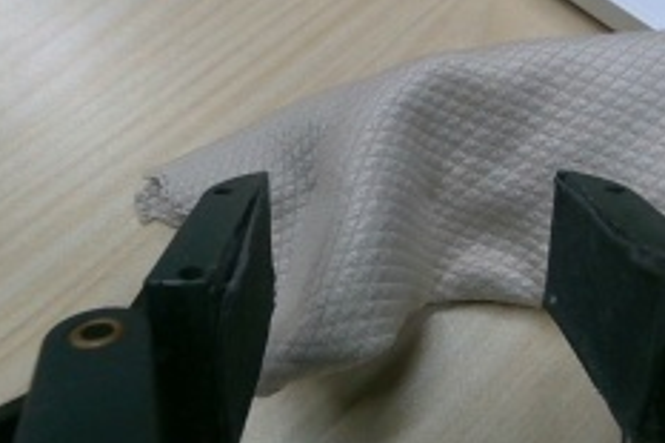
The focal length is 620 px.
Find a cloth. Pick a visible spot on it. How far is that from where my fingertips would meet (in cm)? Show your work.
Where the fingertips would meet: pixel (414, 216), depth ≈ 11.4 cm
Cloth: pixel (500, 161), depth ≈ 12.3 cm
Ahead = object depth − fingertip depth = 12.3 − 11.4 = 0.9 cm
Right of the fingertips ≈ 1.8 cm
Down from the fingertips ≈ -1.0 cm
Distance = √(ahead² + right² + down²) = √(0.9² + 1.8² + (-1.0)²) = 2.2 cm
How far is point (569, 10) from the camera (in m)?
0.188
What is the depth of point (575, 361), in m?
0.131
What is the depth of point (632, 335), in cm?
7.9
